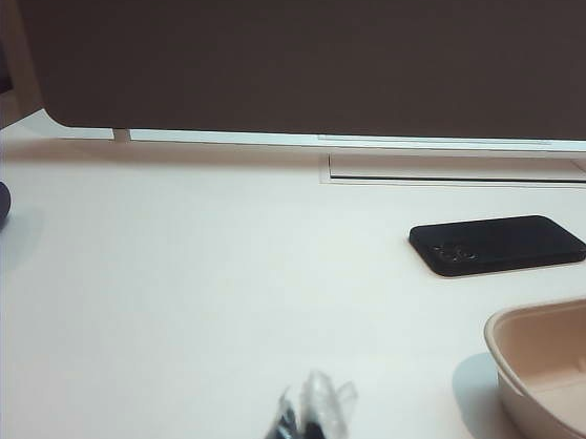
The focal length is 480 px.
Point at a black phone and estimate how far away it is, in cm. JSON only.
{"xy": [498, 244], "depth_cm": 47.0}
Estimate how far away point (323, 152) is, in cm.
72.4
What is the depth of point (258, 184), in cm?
60.5
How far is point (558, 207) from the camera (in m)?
0.581
